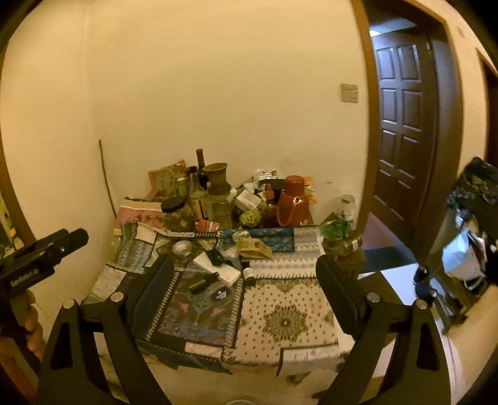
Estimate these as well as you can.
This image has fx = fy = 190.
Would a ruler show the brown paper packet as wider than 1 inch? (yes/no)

Yes.

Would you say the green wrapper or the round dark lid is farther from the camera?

I think the green wrapper.

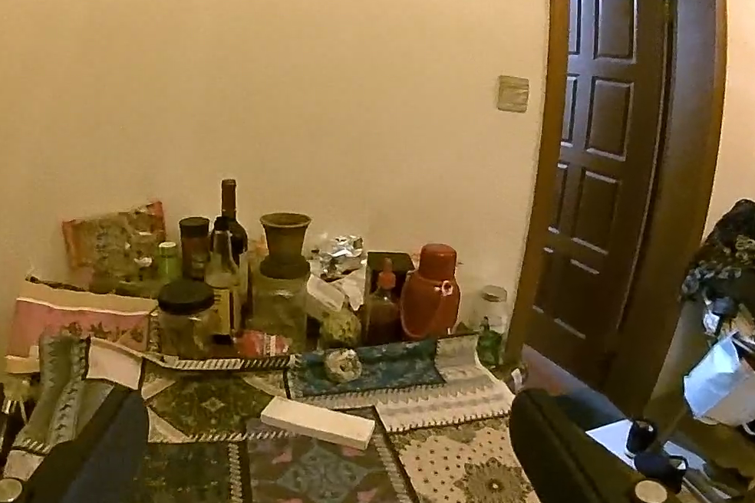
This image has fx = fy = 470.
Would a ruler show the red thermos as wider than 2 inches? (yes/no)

Yes.

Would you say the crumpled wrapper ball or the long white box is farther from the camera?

I think the crumpled wrapper ball.

